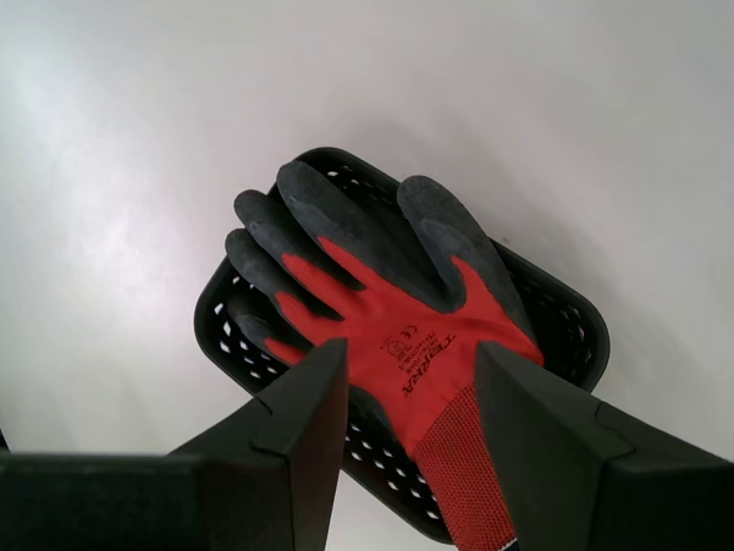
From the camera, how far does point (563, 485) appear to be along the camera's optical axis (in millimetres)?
66

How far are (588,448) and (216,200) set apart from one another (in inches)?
11.64

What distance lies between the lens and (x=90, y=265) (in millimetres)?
338

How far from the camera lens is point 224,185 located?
31.6 centimetres

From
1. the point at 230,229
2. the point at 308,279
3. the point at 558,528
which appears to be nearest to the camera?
the point at 558,528

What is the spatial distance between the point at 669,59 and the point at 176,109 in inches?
12.20

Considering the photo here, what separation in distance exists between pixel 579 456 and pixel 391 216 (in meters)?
0.204

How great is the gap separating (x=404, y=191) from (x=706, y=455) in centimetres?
17.5

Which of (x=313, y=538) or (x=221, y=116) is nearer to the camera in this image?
(x=313, y=538)

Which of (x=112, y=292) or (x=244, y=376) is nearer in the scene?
(x=244, y=376)

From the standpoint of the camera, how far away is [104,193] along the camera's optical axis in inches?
13.37

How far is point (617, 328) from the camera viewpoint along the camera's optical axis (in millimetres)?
252

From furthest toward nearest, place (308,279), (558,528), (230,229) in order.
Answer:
(230,229), (308,279), (558,528)

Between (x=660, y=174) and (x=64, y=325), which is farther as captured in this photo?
(x=64, y=325)

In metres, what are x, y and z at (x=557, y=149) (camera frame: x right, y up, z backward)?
(0.109, 0.072, -0.267)

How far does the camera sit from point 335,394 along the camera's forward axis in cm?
8.3

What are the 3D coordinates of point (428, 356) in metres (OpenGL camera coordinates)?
(0.031, -0.040, -0.237)

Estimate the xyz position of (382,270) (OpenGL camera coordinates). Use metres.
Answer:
(0.008, 0.002, -0.229)

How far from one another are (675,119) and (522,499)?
0.837 ft

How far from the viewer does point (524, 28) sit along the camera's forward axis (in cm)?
27.7

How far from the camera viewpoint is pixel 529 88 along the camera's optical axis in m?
0.273

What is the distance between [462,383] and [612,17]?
0.734 ft

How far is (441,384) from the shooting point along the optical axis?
0.232 m
